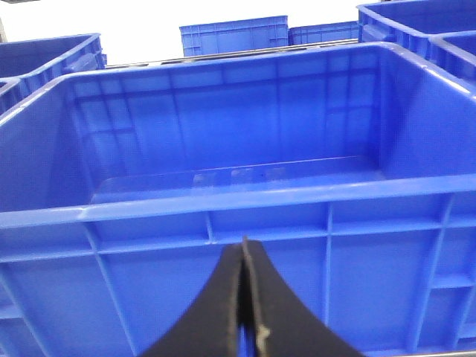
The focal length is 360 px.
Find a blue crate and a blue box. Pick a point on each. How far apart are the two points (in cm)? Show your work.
Blue crate: pixel (253, 33), depth ≈ 135.0 cm
Blue box: pixel (336, 31), depth ≈ 160.7 cm
Offset across the image ≈ 38.5 cm
Depth offset = 160.7 − 135.0 = 25.7 cm
Straight-line distance = √(offset across the image² + depth offset²) = √(38.5² + 25.7²) = 46.3 cm
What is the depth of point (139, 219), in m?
0.203
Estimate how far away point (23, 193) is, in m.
0.357
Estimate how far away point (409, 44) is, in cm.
49.9
